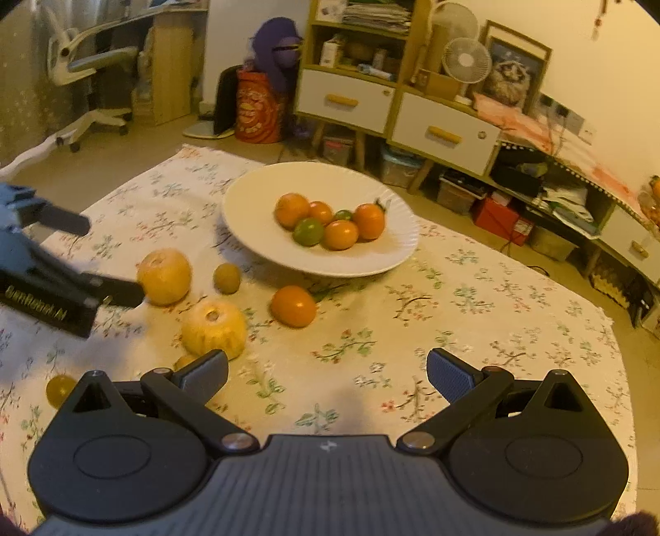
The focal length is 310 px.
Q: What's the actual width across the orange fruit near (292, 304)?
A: roughly 1.5 inches
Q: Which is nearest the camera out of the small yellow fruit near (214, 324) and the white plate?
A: It looks like the small yellow fruit is nearer.
